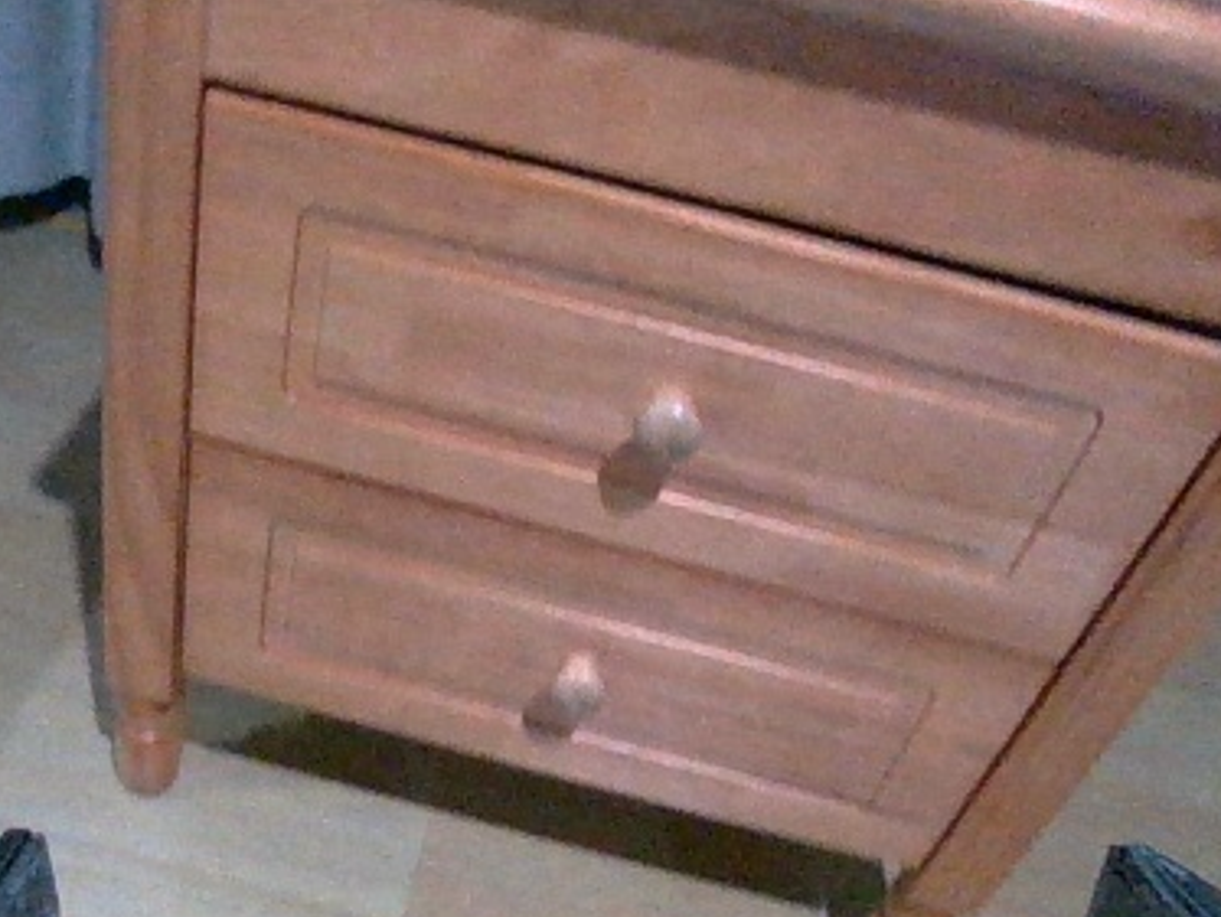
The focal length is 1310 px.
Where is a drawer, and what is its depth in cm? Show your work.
Pixel: (935, 448)
Edge pixels: (202, 257), (1165, 508)
Size in pixels = √((1165 − 202)² + (508 − 257)²) = 995 px
Actual size ≈ 35.5 cm
Depth = focal length × actual size / size in pixels = 1310 × 35.5 / 995 = 46.7 cm
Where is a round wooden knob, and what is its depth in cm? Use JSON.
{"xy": [667, 425], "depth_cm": 46.4}
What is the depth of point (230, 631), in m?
0.603
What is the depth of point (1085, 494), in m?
0.461
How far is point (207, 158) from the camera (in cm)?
44.5
